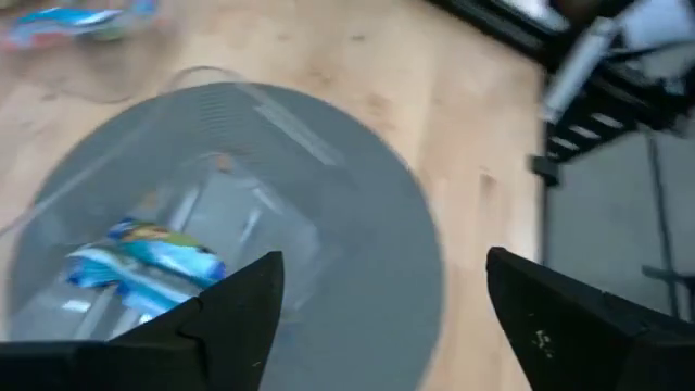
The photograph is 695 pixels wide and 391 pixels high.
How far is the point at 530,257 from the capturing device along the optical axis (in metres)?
0.436

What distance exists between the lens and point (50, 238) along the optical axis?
10.61 inches

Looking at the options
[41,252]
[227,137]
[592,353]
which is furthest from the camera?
[227,137]

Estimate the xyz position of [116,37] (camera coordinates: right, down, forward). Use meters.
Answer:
(-0.220, -0.152, 0.327)

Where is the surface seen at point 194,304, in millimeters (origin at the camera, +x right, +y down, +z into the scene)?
(-31, 21, 70)

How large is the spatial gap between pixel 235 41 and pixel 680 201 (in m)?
2.618

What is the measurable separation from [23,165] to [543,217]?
1.826 ft

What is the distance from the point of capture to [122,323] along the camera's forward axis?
0.875ft

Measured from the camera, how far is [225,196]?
1.070ft

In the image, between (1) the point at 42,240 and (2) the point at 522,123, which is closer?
(1) the point at 42,240

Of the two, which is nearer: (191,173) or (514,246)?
(191,173)

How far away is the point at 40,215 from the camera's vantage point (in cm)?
27.2

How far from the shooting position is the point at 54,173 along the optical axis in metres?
0.286

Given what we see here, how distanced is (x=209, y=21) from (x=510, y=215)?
1.401 ft

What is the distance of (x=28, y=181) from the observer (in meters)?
0.278

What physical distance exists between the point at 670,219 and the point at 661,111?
1.822m

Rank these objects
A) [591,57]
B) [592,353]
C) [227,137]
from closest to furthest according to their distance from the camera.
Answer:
[592,353]
[227,137]
[591,57]

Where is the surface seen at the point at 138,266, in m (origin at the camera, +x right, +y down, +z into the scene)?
(-0.155, 0.049, 0.255)

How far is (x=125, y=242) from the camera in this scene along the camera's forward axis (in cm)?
26.1

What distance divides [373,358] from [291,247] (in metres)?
0.128

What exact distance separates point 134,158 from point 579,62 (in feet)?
1.948

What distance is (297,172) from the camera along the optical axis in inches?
14.15

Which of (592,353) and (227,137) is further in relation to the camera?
(227,137)
